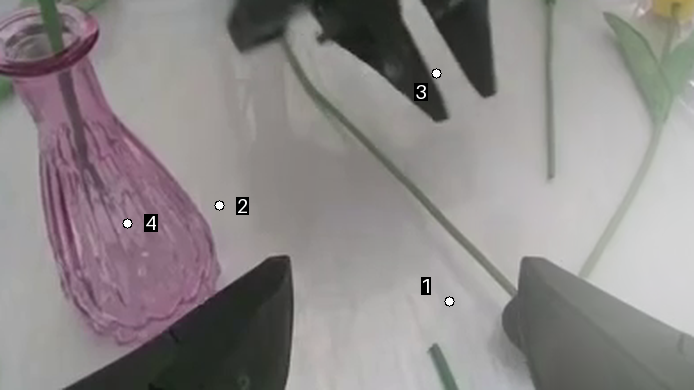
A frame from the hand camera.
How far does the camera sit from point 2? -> Close to 32.0 cm.
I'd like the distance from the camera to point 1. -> About 28.4 cm from the camera.
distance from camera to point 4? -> Maybe 22.6 cm.
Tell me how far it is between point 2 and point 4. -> approx 9.6 cm
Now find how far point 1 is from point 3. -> Best guess: 17.9 cm.
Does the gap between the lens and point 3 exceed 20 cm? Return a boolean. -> true
